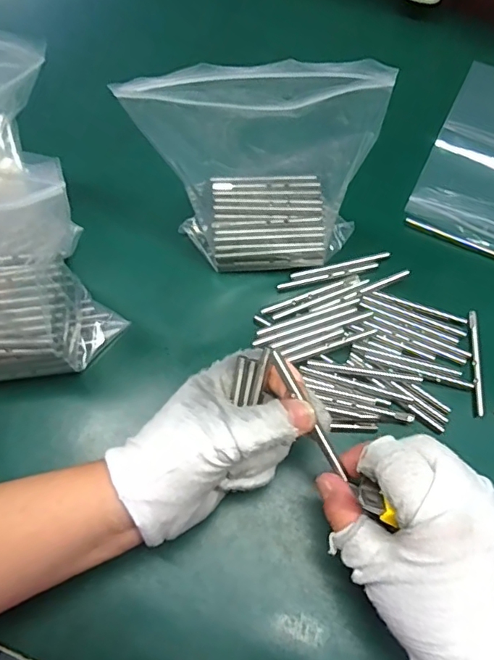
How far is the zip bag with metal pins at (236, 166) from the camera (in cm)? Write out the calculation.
Opposite edges: (108, 86), (394, 86)
Real span ≈ 18.3 cm
Apparent span = 394 − 108 = 286 px
Focal length ≈ 530 px
Distance = focal length × real span ÷ apparent span = 530 × 18.3 ÷ 286 = 33.9 cm
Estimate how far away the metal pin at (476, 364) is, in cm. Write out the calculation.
Opposite edges: (471, 310), (480, 417)
Real span ≈ 7.6 cm
Apparent span = √((480 − 471)² + (417 − 310)²) = 107 px
Distance = focal length × real span ÷ apparent span = 530 × 7.6 ÷ 107 = 37.6 cm
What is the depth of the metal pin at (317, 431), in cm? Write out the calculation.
Opposite edges: (273, 349), (344, 480)
Real span ≈ 7.9 cm
Apparent span = √((344 − 273)² + (480 − 349)²) = 149 px
Distance = focal length × real span ÷ apparent span = 530 × 7.9 ÷ 149 = 28.1 cm
